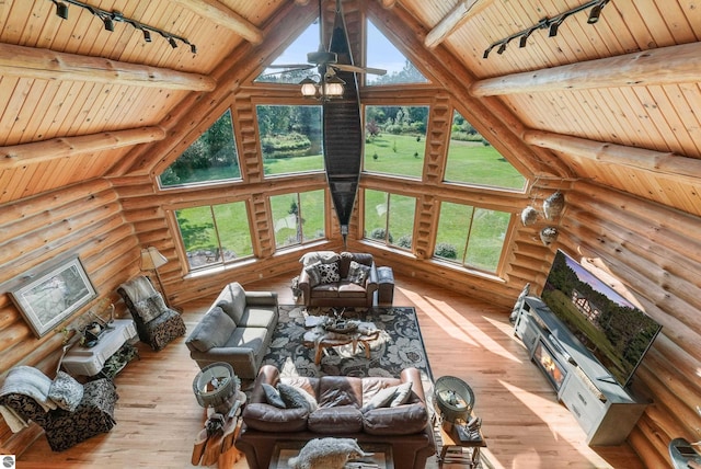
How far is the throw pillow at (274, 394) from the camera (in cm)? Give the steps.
Endpoints: (267, 383), (279, 408)
True size ≈ 32.6 cm
Size in pixels = sqrt((279 - 267)^2 + (408 - 383)^2) = 28 px
Focal length ≈ 300 px
Distance from the camera = focal length * true size / size in pixels = 300 * 32.6 / 28 = 349.3 cm
